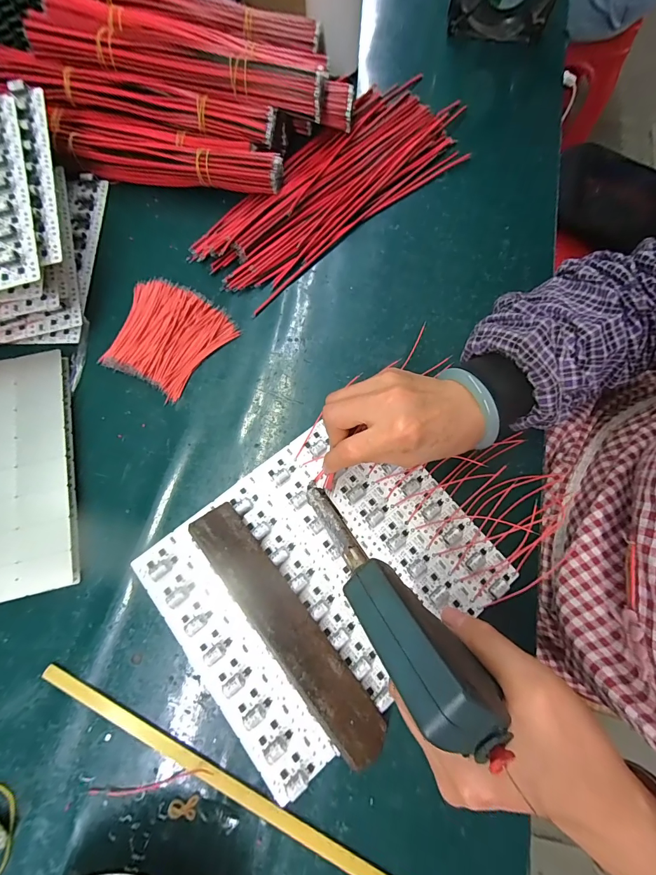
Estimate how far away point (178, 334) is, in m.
0.334
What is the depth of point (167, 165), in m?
0.359
